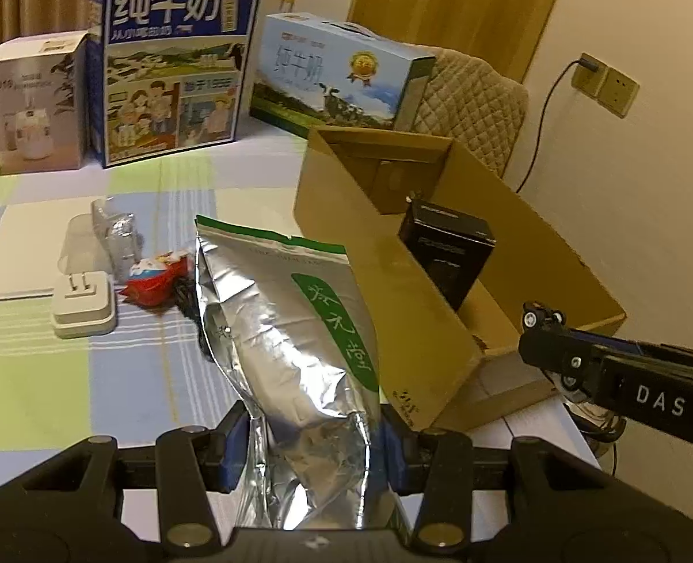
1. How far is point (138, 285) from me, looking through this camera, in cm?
36.7cm
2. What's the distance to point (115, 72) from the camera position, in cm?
45.4cm
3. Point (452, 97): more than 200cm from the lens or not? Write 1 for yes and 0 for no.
0
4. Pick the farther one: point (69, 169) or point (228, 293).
point (69, 169)
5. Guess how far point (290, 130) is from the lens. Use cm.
74.4cm
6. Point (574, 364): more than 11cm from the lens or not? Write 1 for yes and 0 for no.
1
